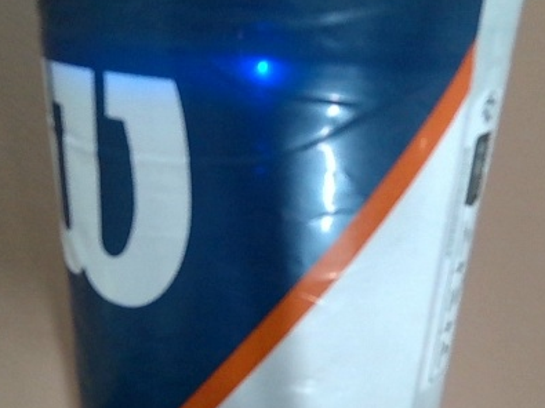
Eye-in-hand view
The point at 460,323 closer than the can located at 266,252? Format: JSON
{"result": false}
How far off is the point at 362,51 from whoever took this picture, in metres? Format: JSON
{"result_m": 0.075}
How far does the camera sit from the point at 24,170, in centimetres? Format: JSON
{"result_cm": 19.0}
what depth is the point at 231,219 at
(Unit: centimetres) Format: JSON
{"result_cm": 7.7}
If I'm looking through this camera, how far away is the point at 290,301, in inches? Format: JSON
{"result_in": 3.1}
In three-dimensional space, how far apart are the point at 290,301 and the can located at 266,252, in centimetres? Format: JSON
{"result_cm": 0.8}
